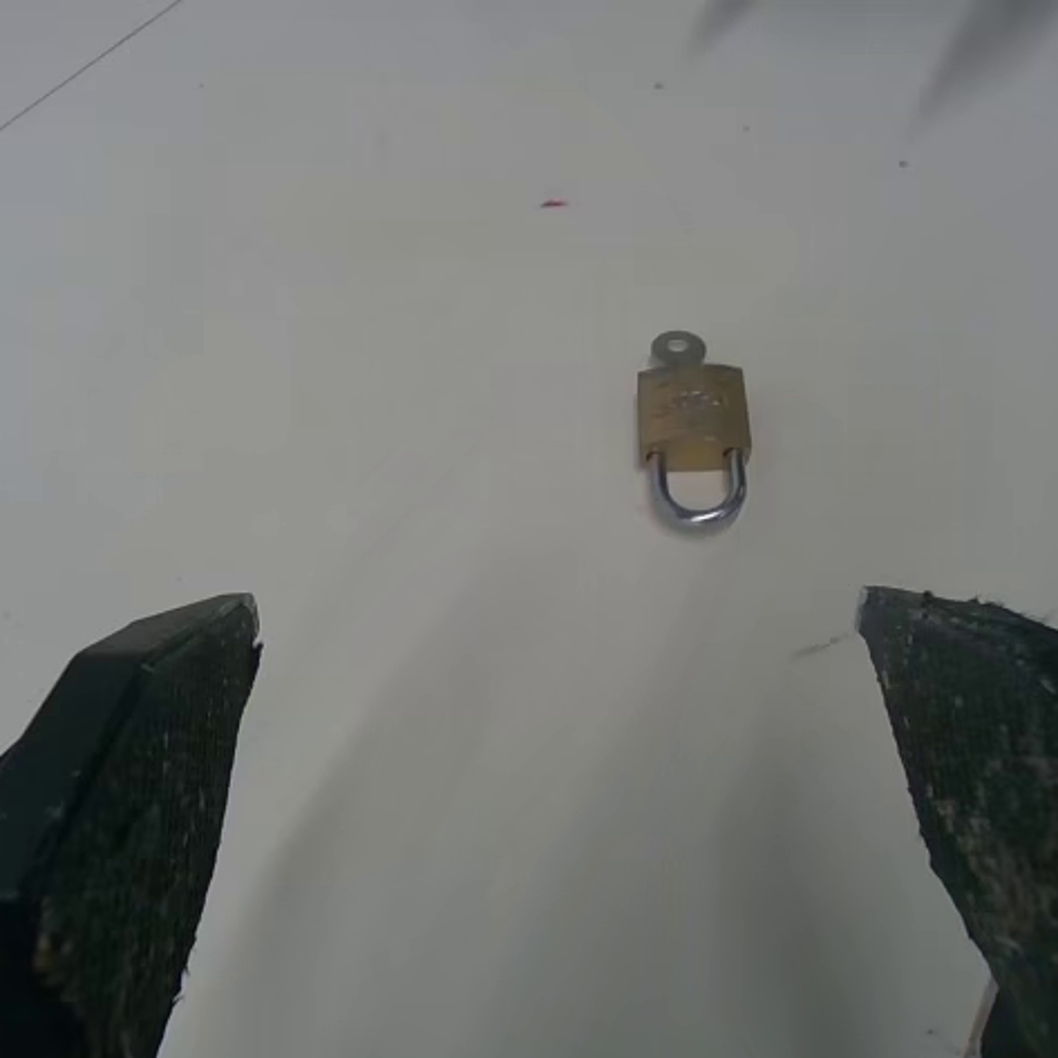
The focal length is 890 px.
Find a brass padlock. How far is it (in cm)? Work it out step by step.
Location: (692, 401)
Edge pixels: (638, 429), (748, 429)
Span in pixels = 748 - 638 = 110 px
Real span ≈ 2.3 cm
Distance = focal length × real span / span in pixels = 890 × 2.3 / 110 = 18.6 cm
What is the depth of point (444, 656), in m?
0.171
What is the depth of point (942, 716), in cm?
8.5
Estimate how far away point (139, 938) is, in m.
0.068
